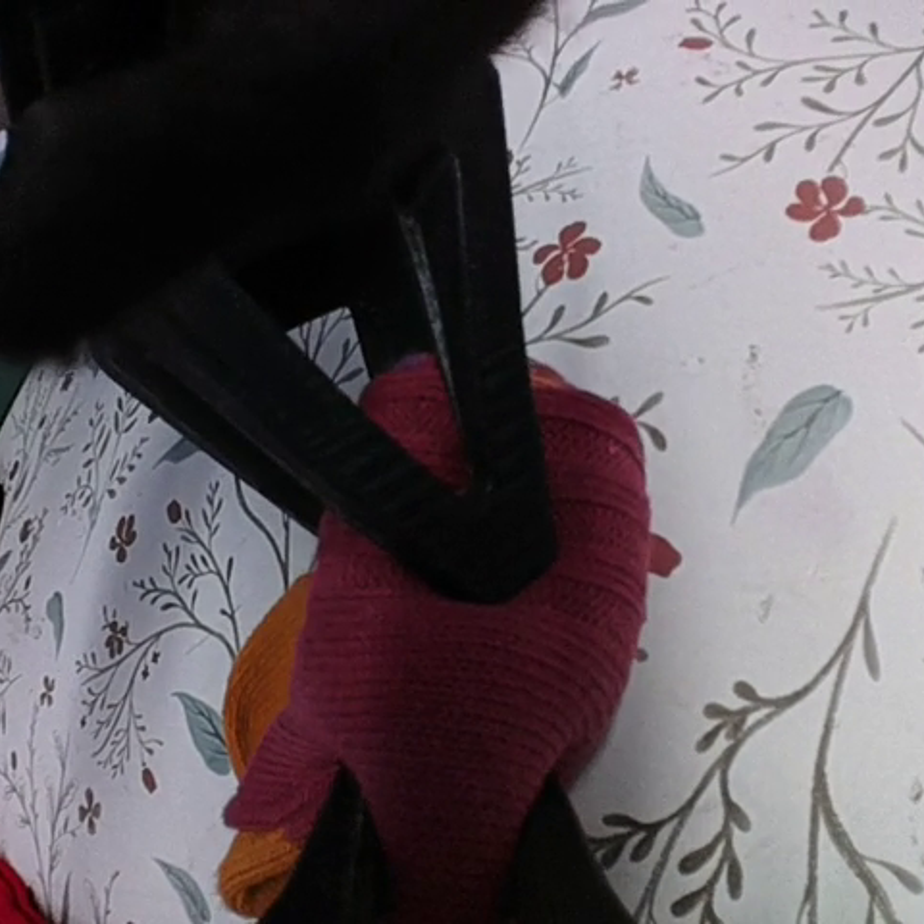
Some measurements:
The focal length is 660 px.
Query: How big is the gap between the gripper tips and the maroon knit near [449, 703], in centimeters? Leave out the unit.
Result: 2.9
